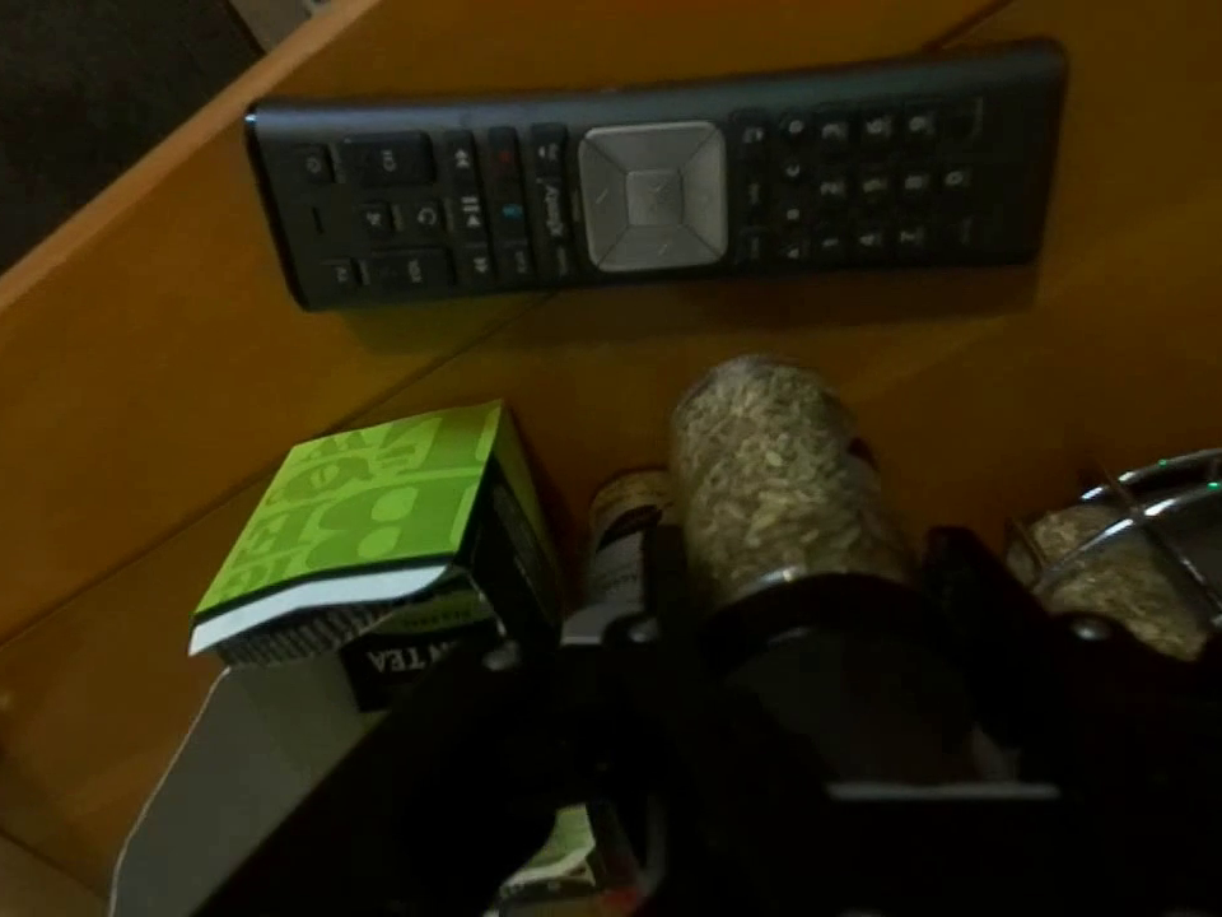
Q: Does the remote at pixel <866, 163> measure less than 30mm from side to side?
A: no
